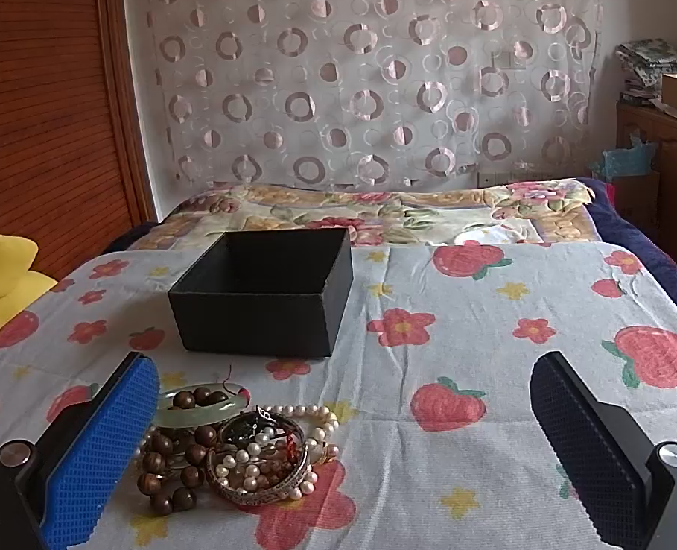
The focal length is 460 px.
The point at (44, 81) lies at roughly 0.94 m from the camera.
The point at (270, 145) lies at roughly 2.23 m from the camera.
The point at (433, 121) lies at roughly 2.07 m from the camera.
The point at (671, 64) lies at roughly 1.52 m from the camera.
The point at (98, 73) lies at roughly 1.18 m from the camera.
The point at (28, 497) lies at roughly 0.06 m from the camera.
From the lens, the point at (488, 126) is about 2.04 m away.
